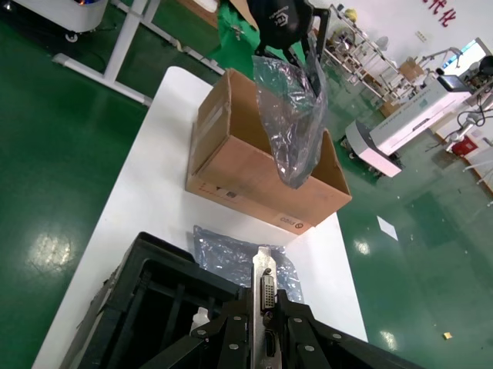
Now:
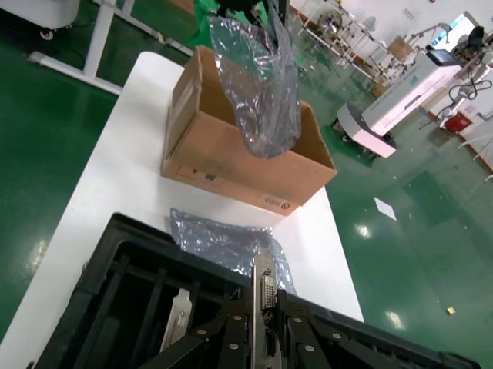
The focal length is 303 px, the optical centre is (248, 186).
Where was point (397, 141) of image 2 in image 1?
[403, 161]
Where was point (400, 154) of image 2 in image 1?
[404, 174]
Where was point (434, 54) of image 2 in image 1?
[444, 80]
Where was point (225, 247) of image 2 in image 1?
[242, 264]
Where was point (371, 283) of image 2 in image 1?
[370, 302]
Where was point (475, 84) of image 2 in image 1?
[484, 111]
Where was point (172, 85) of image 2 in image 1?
[198, 102]
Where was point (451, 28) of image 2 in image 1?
[461, 52]
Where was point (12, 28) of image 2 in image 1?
[40, 29]
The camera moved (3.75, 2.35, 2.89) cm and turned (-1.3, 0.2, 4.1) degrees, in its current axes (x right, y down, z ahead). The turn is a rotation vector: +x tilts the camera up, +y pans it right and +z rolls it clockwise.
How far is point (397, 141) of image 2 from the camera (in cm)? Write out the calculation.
Same point in image 1: (403, 161)
Lens distortion: small
Without the rotation = (403, 161) rotated by (1.3, -0.2, -4.1) degrees = (400, 143)
Disparity in x = 400 - 397 = 3 px, too small to triangulate
Depth by eye ~ 473.1 cm
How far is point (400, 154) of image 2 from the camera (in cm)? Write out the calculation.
Same point in image 1: (404, 174)
Lens distortion: small
Without the rotation = (404, 174) rotated by (1.3, -0.2, -4.1) degrees = (401, 156)
Disparity in y = 156 - 154 = 2 px, too small to triangulate
Depth by eye ~ 438.0 cm
